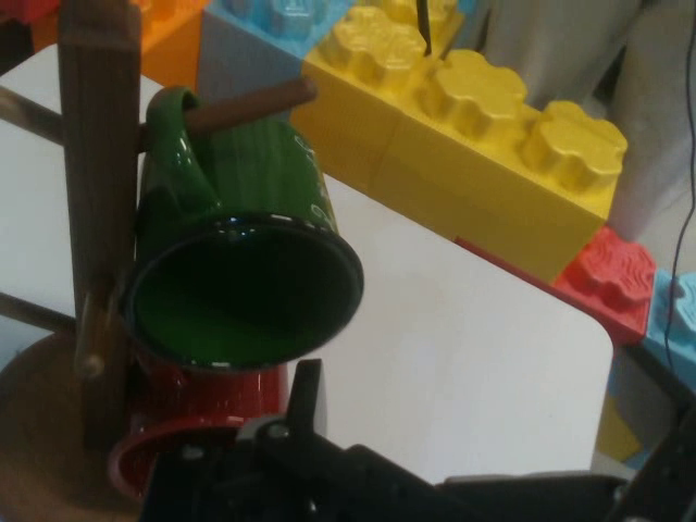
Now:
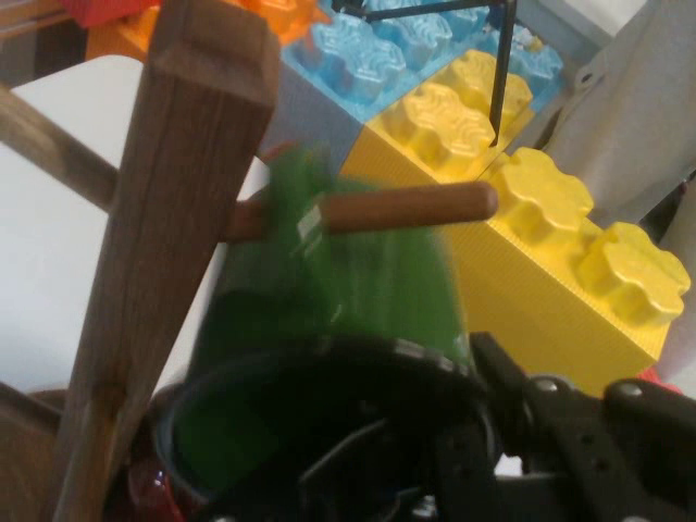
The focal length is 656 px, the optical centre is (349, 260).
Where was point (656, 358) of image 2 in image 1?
[605, 218]
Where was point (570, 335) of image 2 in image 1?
[527, 214]
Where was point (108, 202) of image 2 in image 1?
[60, 138]
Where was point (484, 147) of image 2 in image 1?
[418, 57]
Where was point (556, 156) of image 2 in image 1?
[492, 53]
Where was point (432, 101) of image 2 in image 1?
[361, 24]
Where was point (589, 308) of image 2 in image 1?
[538, 185]
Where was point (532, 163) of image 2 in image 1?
[463, 63]
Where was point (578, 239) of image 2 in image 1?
[519, 126]
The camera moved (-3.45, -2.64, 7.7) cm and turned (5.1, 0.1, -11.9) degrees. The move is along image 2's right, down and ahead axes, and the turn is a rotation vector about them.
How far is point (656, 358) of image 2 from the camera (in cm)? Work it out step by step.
Same point in image 1: (605, 218)
Lens distortion: small
Without the rotation = (605, 218) rotated by (-5.1, -0.1, 11.9) degrees = (601, 330)
Shift in x = 601 - 656 = -55 px
Pixels from centre = 601 - 349 = 252 px
Depth = (focal length * move right - pixels from centre * move ahead) / shift = (656 * (-3.45) - 252 * 7.7) / (-55) = (-2263.2 - 1940.4) / (-55) = -4203.6 / (-55) = 76.4 cm
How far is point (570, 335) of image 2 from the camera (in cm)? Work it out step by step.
Same point in image 1: (527, 214)
Lens distortion: small
Without the rotation = (527, 214) rotated by (-5.1, -0.1, 11.9) degrees = (525, 310)
Shift in x = 525 - 570 = -45 px
Pixels from centre = 525 - 349 = 176 px
Depth = (focal length * move right - pixels from centre * move ahead) / shift = (656 * (-3.45) - 176 * 7.7) / (-45) = (-2263.2 - 1355.2) / (-45) = -3618.4 / (-45) = 80.4 cm
